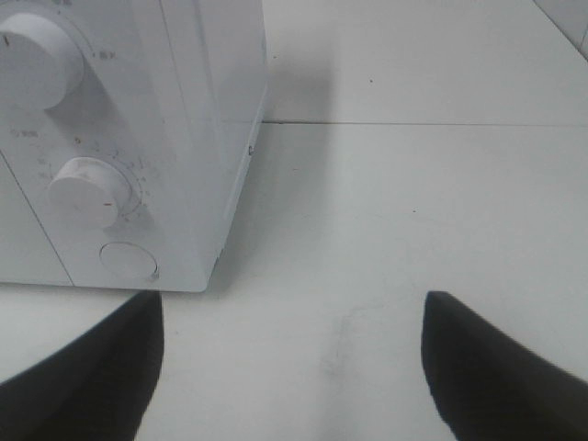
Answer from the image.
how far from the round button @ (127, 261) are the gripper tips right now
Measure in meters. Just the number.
0.198
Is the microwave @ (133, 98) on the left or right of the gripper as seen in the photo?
left
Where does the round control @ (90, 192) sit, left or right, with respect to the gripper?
left
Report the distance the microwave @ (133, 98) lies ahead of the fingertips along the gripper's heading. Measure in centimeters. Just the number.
11.8
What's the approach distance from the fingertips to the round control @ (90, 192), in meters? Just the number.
0.121
